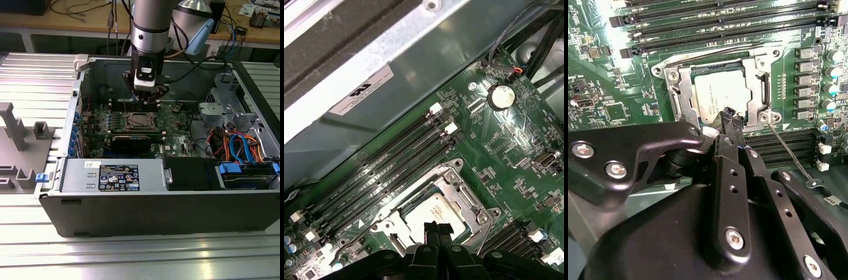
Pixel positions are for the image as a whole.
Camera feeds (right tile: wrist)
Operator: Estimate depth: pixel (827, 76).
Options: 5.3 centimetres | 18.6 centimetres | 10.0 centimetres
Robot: 18.6 centimetres
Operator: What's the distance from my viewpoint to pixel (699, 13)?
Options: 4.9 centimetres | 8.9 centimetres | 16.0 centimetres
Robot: 16.0 centimetres
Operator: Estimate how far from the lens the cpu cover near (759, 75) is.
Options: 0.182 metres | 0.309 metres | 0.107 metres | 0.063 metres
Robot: 0.182 metres
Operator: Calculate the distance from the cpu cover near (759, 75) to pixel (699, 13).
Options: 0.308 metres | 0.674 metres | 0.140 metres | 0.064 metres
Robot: 0.064 metres
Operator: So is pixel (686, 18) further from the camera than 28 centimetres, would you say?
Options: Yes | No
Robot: No
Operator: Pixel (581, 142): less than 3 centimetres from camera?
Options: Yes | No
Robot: No
